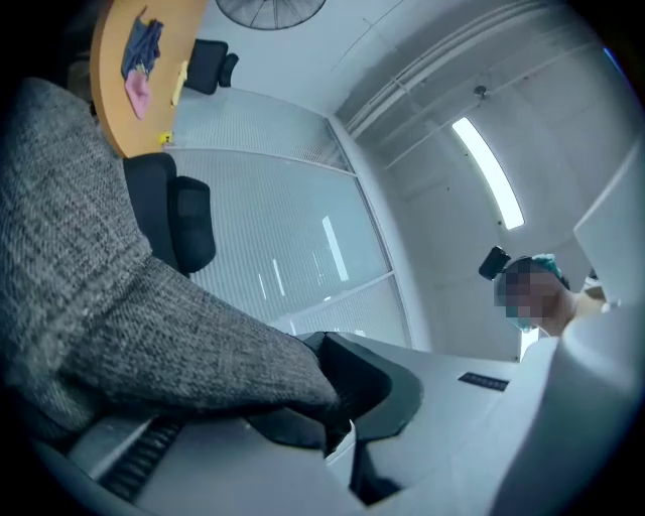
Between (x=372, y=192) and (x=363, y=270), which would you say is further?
(x=372, y=192)

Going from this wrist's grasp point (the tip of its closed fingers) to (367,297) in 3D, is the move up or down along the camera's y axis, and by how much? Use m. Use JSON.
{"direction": "down", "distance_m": 0.266}

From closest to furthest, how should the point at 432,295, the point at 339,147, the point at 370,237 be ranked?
the point at 370,237
the point at 339,147
the point at 432,295

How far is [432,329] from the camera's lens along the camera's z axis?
1.68 m

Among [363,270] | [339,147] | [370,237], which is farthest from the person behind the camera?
[339,147]

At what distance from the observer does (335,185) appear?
1.28 meters

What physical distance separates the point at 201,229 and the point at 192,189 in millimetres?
156

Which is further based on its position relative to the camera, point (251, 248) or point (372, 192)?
point (372, 192)

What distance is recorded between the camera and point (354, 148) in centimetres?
174.2

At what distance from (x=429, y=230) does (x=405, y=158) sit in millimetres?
1191

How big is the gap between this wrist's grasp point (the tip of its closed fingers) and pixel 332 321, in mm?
841

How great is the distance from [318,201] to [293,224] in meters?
0.32

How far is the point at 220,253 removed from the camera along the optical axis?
25.65 inches

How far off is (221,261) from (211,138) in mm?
855

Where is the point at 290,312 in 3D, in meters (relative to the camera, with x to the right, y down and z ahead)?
(-0.173, 0.303, 0.765)

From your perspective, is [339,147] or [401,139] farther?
[401,139]

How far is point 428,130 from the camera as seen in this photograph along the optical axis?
5.190 ft

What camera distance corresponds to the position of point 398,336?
3.993 ft

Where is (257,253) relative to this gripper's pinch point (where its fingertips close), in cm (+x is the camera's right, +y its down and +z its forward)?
(-35.4, -6.5, 65.2)

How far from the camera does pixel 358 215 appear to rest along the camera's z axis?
4.430 feet

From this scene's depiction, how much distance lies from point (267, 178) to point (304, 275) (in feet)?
2.22

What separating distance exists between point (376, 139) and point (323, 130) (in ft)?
3.65

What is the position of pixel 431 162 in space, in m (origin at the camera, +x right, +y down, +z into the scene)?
(1.571, -1.351, 1.729)

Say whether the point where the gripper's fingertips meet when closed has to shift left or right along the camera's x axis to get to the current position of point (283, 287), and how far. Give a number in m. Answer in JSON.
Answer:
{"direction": "left", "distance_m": 0.221}

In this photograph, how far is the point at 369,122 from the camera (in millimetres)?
1601

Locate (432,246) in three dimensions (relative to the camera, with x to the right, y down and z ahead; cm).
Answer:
(160.3, -13.6, 195.2)

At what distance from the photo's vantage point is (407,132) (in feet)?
5.81
